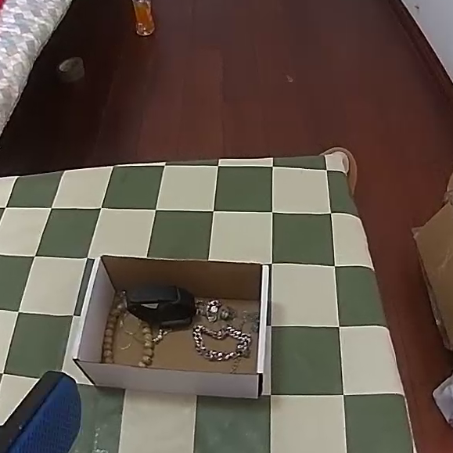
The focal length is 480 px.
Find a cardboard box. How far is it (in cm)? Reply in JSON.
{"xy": [224, 379], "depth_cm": 41.9}
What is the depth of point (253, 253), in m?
0.573
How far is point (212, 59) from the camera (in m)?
1.580
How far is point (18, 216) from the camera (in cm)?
58.6
